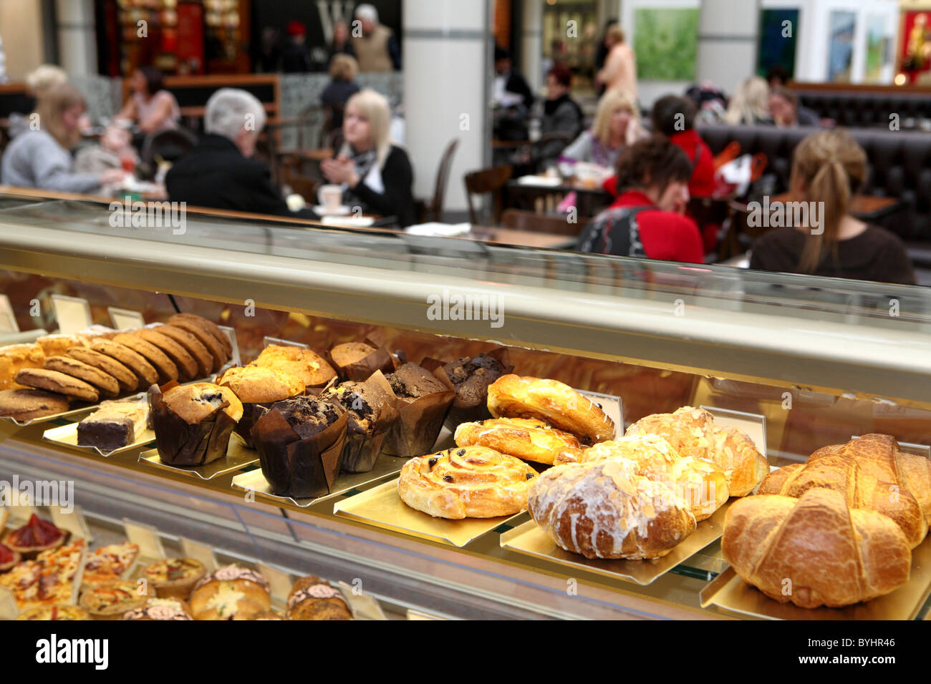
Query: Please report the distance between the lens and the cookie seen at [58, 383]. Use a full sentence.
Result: As far as I can tell, the cookie seen at [58, 383] is 1.46 m from the camera.
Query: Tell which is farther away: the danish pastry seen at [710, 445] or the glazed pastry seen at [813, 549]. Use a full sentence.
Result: Ranking the danish pastry seen at [710, 445] and the glazed pastry seen at [813, 549] by depth, the farther comes out as the danish pastry.
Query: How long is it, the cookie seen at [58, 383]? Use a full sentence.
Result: In real life, the cookie seen at [58, 383] is about 0.09 m long.
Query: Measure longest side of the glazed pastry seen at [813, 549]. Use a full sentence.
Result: The span of the glazed pastry seen at [813, 549] along its longest direction is 0.15 m.
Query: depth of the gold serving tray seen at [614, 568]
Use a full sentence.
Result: The estimated depth of the gold serving tray seen at [614, 568] from the camera is 1.14 m.
